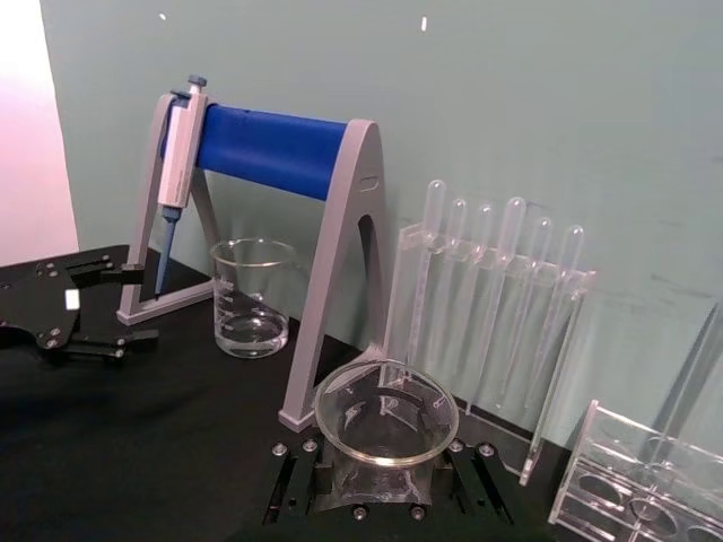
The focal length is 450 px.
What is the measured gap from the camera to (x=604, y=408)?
38.8cm

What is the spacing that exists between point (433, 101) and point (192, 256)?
18.51 inches

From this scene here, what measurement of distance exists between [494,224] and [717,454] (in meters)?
0.25

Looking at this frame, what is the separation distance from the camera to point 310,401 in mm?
406

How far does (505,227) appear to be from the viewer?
342 millimetres

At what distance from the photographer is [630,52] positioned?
1.031ft

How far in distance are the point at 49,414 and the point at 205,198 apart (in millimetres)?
295

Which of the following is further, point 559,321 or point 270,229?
point 270,229

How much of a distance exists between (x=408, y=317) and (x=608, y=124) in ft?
0.78

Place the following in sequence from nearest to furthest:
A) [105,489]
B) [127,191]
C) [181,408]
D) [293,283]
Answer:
[105,489] < [181,408] < [293,283] < [127,191]

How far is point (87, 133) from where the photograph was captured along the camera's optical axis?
824 mm

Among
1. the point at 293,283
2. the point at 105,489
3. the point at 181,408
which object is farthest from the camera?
the point at 293,283

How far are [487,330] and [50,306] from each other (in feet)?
1.20

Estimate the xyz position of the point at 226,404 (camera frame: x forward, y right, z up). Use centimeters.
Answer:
(42.4, -12.7, -12.8)

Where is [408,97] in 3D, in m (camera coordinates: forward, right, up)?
(0.427, 0.048, 0.167)

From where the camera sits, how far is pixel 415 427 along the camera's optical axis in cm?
15.9

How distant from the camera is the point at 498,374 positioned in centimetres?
43.7

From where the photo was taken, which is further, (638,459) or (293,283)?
(293,283)

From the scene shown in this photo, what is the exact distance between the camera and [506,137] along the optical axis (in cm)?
38.1

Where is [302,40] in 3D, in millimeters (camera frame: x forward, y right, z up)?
(485, -62, 254)

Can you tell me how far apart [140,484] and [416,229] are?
0.983ft

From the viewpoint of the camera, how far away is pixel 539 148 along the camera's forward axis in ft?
1.20

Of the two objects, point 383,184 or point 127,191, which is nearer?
point 383,184
